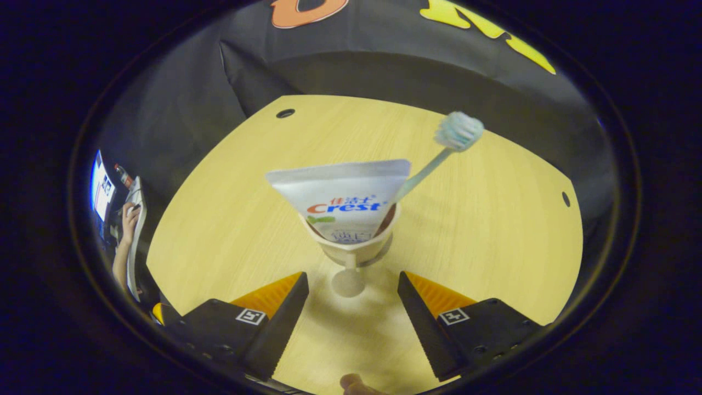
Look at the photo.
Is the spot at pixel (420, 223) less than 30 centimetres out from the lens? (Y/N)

Y

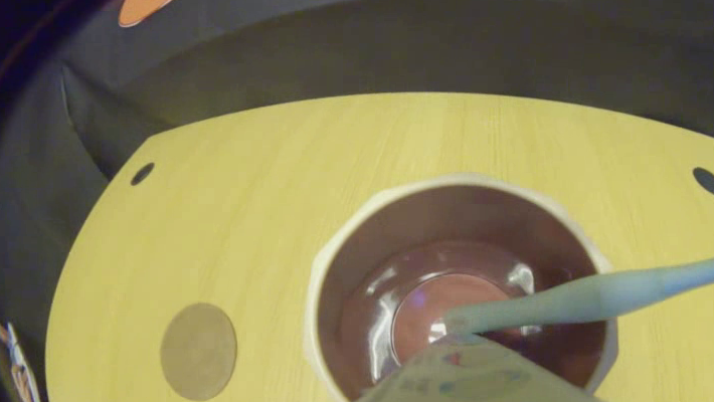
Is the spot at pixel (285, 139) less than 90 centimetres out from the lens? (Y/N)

Y

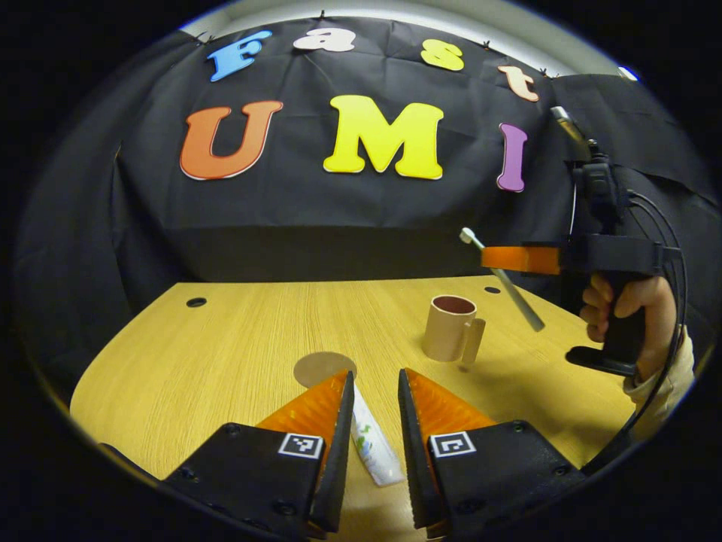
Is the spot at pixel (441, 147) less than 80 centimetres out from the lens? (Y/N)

Y

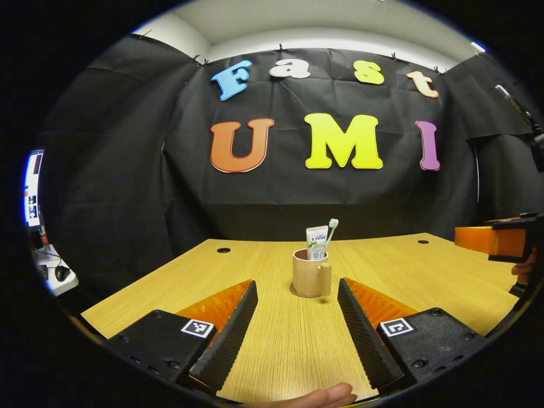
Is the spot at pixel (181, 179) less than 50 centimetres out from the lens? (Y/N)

N

